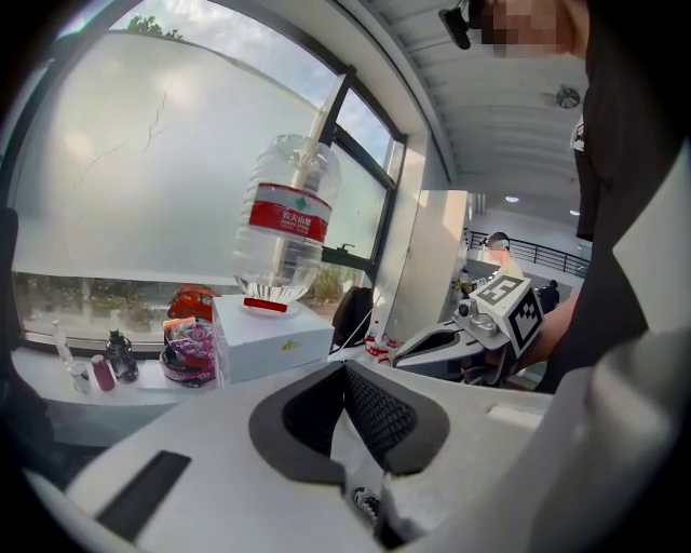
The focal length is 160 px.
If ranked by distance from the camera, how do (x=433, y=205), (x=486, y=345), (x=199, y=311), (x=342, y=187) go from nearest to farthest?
(x=486, y=345)
(x=199, y=311)
(x=342, y=187)
(x=433, y=205)

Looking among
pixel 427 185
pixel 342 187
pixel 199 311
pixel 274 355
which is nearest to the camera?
pixel 274 355

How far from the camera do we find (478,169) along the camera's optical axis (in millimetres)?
1892

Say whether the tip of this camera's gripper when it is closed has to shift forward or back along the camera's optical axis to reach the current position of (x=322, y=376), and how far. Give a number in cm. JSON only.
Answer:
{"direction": "back", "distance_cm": 2.8}

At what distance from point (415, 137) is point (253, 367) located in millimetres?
2341

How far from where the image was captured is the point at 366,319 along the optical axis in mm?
1256

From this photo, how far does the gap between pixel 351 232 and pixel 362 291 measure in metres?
0.494

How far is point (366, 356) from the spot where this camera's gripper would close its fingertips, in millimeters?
1131

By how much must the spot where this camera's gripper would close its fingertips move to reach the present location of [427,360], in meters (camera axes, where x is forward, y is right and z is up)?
(0.047, 0.083, -0.040)

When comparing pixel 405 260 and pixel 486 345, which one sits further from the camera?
pixel 405 260

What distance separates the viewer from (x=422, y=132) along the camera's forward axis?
137.4 cm

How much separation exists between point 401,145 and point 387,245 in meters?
1.222

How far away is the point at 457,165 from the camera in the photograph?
6.757 feet

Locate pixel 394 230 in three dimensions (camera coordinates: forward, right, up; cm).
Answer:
(153.7, 49.7, 45.1)

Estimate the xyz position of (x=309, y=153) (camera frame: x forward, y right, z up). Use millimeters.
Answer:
(343, -87, 304)

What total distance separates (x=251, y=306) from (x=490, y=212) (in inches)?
339.02

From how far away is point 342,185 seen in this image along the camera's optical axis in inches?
44.41

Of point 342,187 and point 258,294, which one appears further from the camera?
point 342,187

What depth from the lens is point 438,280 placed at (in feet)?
4.027

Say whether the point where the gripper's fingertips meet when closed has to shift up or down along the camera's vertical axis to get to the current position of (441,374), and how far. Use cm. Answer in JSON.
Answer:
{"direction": "down", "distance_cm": 5.6}

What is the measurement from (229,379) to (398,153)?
2210 mm

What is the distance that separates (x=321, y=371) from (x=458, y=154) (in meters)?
3.085

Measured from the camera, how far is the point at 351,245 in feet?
4.420

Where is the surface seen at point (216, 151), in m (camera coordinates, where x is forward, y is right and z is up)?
(0.559, -0.633, 0.617)

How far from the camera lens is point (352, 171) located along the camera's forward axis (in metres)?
1.154

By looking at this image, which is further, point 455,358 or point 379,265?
point 379,265

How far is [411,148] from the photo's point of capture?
145.6 centimetres
